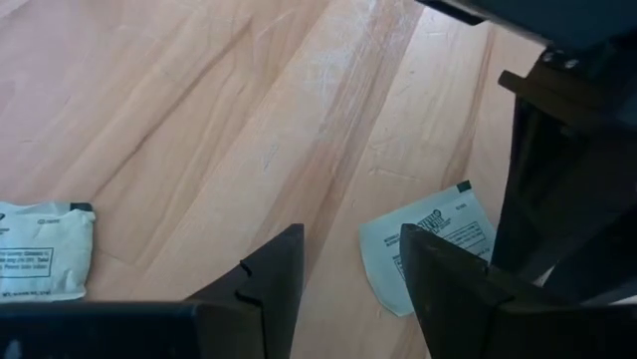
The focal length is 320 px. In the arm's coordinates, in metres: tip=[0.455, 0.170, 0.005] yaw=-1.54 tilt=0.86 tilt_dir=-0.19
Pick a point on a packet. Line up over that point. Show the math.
Packet: at (454, 216)
Spot straight below the gripper: (344, 241)
Error right in the image ≈ 0.047 m
Error up in the image ≈ 0.014 m
Image right, in the arm's axes = (cos(yaw), sin(yaw)) = (cos(-1.54), sin(-1.54)) = (0.031, -1.000)
Image up, in the arm's axes = (-sin(yaw), cos(yaw)) = (1.000, 0.031)
Move = error right · image right + error up · image up = 0.047 · (0.031, -1.000) + 0.014 · (1.000, 0.031) = (0.015, -0.047) m
Goal = tip + move = (0.455, 0.170) + (0.015, -0.047) = (0.470, 0.123) m
Distance to move = √(0.015² + (-0.047)²) = 0.049 m
Lined up to begin with (within 0.02 m)? 0.049 ≥ 0.02, so no
